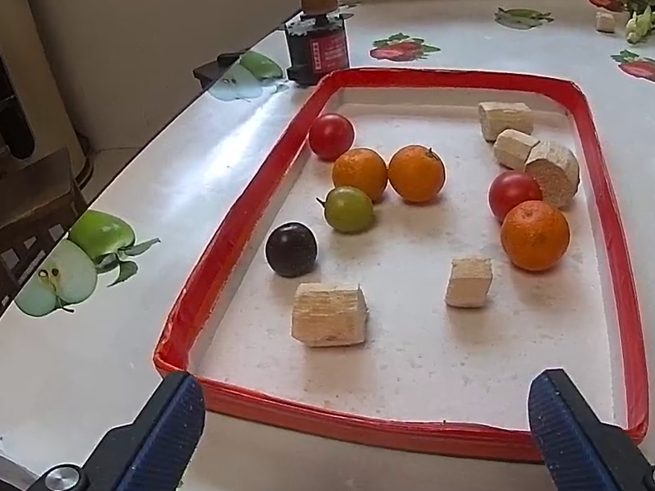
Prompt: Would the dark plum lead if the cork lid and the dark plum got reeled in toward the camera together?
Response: yes

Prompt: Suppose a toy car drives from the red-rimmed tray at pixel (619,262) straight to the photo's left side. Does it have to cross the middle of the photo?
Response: yes

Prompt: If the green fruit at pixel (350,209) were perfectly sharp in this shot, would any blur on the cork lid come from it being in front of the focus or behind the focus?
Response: behind the focus

